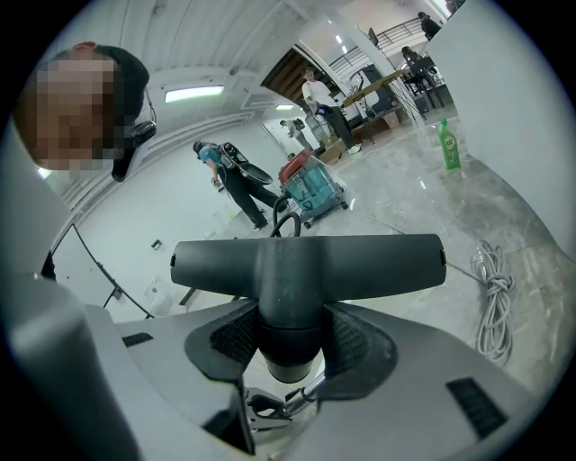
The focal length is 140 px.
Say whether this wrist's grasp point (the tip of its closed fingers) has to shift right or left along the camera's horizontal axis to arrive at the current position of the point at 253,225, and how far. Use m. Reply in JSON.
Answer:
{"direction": "left", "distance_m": 0.697}

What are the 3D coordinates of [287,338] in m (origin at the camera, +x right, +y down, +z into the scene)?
(-0.003, 0.074, 0.080)

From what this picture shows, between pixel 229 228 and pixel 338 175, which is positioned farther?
pixel 229 228

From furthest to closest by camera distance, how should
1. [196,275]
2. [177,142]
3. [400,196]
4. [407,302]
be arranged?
1. [177,142]
2. [400,196]
3. [407,302]
4. [196,275]

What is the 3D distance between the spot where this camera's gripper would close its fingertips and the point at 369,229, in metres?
0.56

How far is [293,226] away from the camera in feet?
3.75

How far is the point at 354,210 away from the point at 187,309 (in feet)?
8.50

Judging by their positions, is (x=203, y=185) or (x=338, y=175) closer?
(x=338, y=175)

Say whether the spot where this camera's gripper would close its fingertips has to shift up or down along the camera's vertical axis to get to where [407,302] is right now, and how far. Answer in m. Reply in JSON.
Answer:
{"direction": "down", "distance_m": 0.120}

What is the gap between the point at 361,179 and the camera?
0.97 m

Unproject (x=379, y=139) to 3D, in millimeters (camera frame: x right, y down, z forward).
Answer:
(1337, -1426, 1626)

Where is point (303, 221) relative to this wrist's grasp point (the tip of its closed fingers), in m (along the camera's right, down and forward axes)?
(0.090, -0.124, 0.836)

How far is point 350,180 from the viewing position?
111.6cm

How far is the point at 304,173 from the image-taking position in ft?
2.50

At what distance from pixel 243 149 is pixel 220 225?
2.34 m

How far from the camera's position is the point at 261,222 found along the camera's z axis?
79.95 inches

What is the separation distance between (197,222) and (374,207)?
2930 millimetres

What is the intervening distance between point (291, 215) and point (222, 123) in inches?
147.12

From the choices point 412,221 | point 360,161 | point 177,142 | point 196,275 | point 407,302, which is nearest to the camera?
point 196,275

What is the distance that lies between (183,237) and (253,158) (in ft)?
8.83

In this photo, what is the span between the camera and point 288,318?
0.273ft

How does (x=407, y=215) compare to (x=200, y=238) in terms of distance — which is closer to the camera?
(x=407, y=215)

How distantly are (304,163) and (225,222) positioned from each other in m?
2.11

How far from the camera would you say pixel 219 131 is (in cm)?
283.3

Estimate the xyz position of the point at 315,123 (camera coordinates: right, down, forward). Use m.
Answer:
(0.629, -2.909, 3.052)

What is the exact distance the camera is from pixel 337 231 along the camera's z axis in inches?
27.22

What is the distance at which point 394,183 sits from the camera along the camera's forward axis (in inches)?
25.26
